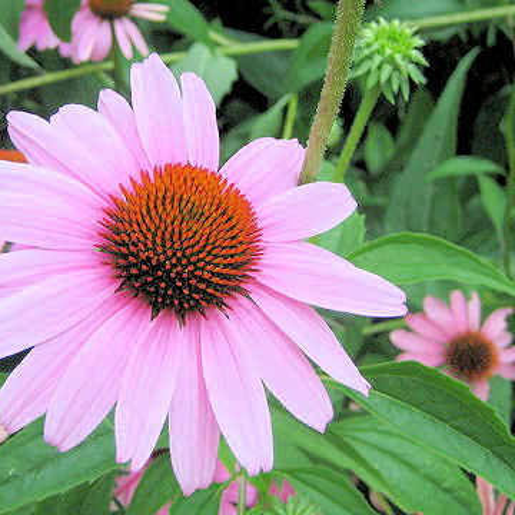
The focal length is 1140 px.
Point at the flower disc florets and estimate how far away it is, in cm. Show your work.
Pixel: (182, 239)
Edge pixels: (106, 216), (255, 262)
Size in pixels = √((255 − 106)² + (262 − 216)²) = 156 px
Actual size ≈ 3.3 cm
Distance = focal length × actual size / size in pixels = 1140 × 3.3 / 156 = 24.1 cm
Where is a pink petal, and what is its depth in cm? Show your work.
Pixel: (192, 418)
Edge pixels: (189, 316), (195, 489)
Size in pixels = √((195 − 189)² + (489 − 316)²) = 173 px
Actual size ≈ 3.4 cm
Distance = focal length × actual size / size in pixels = 1140 × 3.4 / 173 = 22.4 cm
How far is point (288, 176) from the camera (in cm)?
25.1
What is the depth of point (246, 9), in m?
0.492
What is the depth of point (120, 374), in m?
0.228
